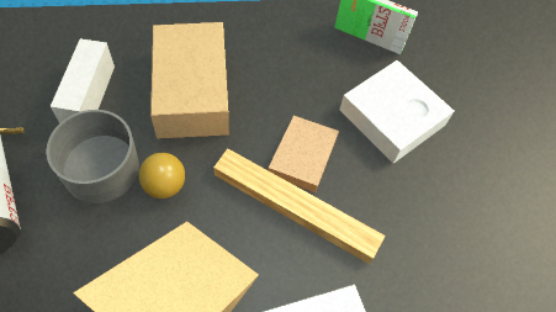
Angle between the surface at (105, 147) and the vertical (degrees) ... 90
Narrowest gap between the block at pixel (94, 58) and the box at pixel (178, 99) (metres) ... 0.04
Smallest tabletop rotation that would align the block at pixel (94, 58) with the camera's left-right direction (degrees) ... 81
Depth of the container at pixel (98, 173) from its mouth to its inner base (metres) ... 0.04
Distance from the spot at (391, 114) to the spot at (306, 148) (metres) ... 0.08
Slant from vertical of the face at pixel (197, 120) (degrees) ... 0
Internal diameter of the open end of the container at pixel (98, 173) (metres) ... 0.07
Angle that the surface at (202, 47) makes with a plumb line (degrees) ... 90
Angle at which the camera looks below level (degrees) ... 61
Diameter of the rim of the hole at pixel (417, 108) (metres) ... 0.02
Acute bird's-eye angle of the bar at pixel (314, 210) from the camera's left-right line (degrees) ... 30
